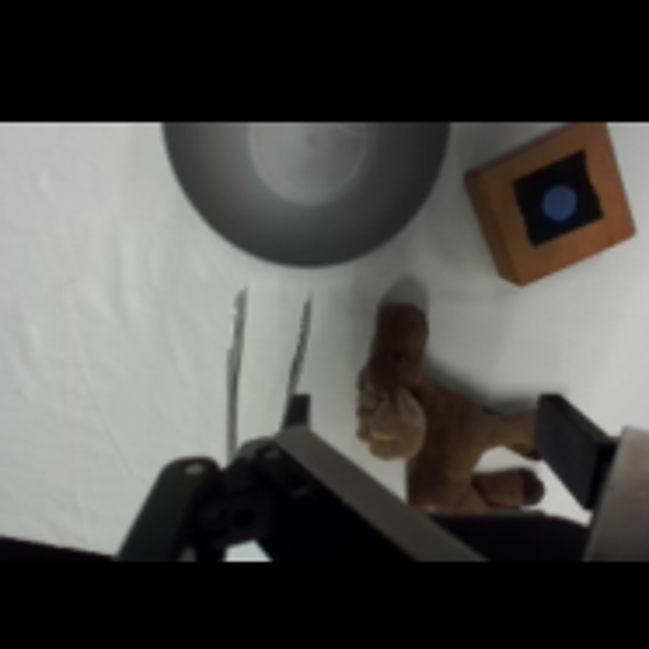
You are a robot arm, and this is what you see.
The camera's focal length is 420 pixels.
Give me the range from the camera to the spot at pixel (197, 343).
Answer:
The spot at pixel (197, 343) has a depth from the camera of 35.9cm.
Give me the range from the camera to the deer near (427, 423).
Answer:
The deer near (427, 423) has a depth from the camera of 32.0cm.
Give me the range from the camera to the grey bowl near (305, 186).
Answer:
The grey bowl near (305, 186) has a depth from the camera of 32.2cm.
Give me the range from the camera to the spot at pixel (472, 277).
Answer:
The spot at pixel (472, 277) has a depth from the camera of 33.7cm.
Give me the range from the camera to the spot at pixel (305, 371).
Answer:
The spot at pixel (305, 371) has a depth from the camera of 36.2cm.
